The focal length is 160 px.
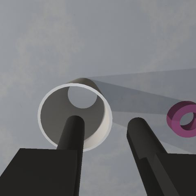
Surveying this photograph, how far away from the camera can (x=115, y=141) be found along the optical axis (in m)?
0.29

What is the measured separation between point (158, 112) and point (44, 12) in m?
0.24

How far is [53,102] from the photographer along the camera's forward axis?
7.77 inches

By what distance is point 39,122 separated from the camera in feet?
0.54

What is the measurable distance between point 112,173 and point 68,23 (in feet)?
0.93

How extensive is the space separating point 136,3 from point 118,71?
0.323ft

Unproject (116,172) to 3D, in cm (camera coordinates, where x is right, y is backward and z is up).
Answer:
(3.5, -31.2, -14.6)

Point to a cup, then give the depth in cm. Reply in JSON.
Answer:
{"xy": [78, 105], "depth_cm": 26.7}

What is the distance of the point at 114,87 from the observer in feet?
0.86

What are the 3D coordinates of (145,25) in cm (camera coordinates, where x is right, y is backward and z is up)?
(6.9, -23.7, 10.7)

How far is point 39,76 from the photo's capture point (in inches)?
10.06

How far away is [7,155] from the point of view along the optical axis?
29.9cm

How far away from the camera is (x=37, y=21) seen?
0.23 m

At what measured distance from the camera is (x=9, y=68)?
0.25 meters

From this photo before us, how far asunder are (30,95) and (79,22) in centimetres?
14.3
